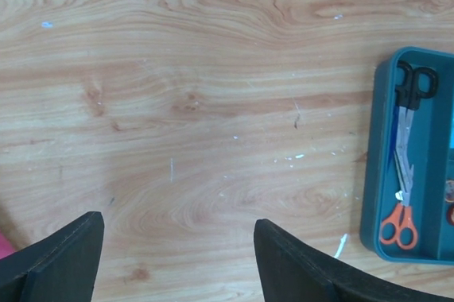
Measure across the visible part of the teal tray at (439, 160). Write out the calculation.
Actual span ≈ 21.6 cm
Opposite edges: (430, 263), (450, 54)
Span in pixels = √((450 − 430)² + (263 − 54)²) = 210 px
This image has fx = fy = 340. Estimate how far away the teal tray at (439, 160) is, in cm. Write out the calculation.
Depth = focal length × actual span ÷ span in pixels = 340 × 21.6 ÷ 210 = 35.0 cm
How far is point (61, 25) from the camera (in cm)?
31.2
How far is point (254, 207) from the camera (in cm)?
34.4
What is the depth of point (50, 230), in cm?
31.4
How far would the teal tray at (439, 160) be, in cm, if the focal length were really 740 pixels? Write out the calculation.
Depth = focal length × actual span ÷ span in pixels = 740 × 21.6 ÷ 210 = 76.1 cm
